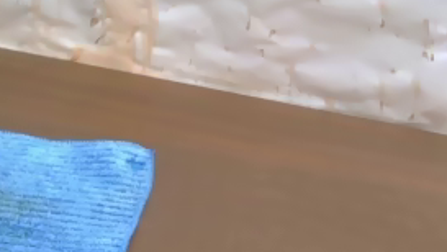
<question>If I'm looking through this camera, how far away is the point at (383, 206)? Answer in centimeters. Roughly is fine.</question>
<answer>~47 centimeters.</answer>
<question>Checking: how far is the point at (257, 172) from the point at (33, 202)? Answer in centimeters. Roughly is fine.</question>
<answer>~19 centimeters.</answer>
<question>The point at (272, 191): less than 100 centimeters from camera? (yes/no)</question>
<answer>Yes.</answer>
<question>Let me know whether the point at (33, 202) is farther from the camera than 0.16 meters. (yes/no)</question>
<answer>Yes.</answer>
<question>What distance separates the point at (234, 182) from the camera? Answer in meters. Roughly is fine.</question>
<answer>~0.46 meters.</answer>
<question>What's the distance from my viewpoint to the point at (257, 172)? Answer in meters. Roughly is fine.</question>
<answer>~0.48 meters.</answer>
